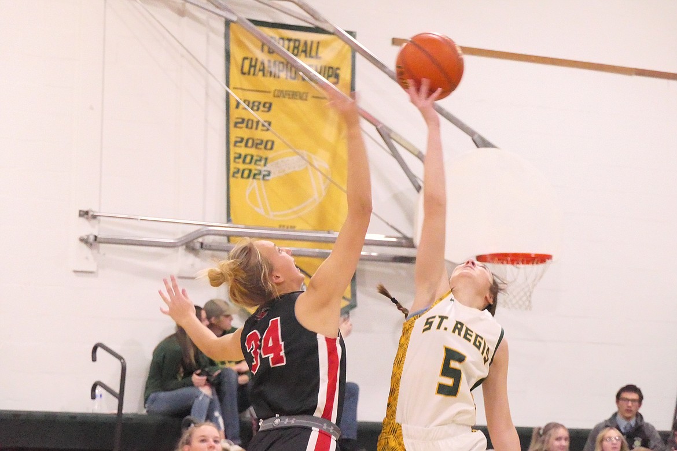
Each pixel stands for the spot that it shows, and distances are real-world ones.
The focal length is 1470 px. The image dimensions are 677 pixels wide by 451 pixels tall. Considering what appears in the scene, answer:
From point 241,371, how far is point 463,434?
6.01m

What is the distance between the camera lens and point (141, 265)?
1212 centimetres

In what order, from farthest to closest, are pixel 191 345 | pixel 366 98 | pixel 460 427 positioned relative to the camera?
pixel 366 98 → pixel 191 345 → pixel 460 427

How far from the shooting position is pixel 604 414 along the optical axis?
14.2m

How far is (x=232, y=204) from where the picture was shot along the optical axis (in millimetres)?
12516

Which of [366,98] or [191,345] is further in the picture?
[366,98]

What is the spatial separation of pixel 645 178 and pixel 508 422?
9192 millimetres

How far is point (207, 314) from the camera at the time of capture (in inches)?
444

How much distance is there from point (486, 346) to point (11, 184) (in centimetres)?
698

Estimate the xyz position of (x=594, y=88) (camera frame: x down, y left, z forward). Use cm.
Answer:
(-136, -254, 1458)

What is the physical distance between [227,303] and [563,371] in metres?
3.87

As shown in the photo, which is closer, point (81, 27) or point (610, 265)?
point (81, 27)

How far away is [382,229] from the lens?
1322 centimetres

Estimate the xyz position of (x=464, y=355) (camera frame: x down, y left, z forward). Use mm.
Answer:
(481, -466, 5445)

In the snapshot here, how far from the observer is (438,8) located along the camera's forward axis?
1379 cm

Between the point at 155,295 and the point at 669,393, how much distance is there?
17.8 ft

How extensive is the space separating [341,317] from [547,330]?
2282 millimetres

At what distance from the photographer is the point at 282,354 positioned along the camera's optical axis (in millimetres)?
4945

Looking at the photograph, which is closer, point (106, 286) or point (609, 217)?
point (106, 286)

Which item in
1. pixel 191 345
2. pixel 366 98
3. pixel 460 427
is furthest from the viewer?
pixel 366 98

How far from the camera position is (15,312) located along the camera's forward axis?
11625mm

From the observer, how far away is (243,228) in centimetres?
1205

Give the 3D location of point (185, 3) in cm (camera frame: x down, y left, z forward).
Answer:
(-188, 130, 1248)
